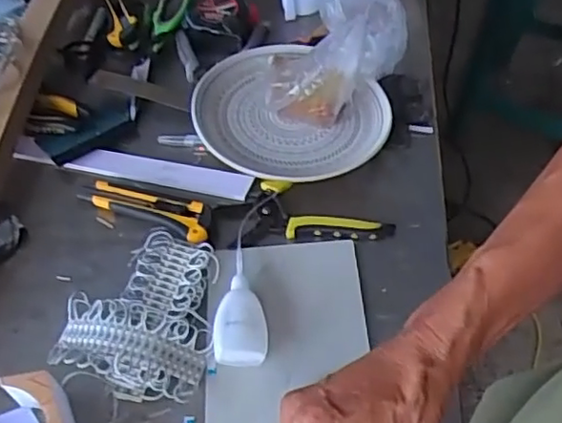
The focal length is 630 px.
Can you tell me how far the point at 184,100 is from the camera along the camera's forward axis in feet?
2.35

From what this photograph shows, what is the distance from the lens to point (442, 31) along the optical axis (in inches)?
55.95

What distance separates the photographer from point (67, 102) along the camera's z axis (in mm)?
709

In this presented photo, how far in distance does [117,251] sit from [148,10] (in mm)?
345

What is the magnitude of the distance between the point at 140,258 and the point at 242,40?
311mm

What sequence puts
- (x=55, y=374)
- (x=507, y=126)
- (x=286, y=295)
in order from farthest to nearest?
(x=507, y=126) > (x=286, y=295) > (x=55, y=374)

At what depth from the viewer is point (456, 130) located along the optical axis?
146.4 cm

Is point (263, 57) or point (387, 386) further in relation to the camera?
point (263, 57)

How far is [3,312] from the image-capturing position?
1.898ft

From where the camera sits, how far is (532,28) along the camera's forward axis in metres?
1.71

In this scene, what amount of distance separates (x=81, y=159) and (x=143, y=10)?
242 millimetres

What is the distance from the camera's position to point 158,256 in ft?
1.91

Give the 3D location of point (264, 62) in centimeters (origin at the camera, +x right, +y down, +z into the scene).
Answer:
(-1.8, -16.9, 71.9)

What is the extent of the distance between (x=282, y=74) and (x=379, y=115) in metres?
0.11

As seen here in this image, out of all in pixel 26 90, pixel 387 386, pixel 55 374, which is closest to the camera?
pixel 387 386

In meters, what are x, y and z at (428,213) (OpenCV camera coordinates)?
(0.146, 0.002, 0.626)

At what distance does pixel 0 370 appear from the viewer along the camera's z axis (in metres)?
0.54

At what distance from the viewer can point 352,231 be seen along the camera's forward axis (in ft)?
1.98

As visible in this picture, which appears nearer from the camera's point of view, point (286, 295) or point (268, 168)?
point (286, 295)

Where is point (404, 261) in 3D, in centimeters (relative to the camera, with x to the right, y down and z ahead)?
(11.5, 4.7, 59.3)

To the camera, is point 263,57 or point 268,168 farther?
point 263,57

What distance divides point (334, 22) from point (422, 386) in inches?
18.31

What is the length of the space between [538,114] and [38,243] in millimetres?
1231
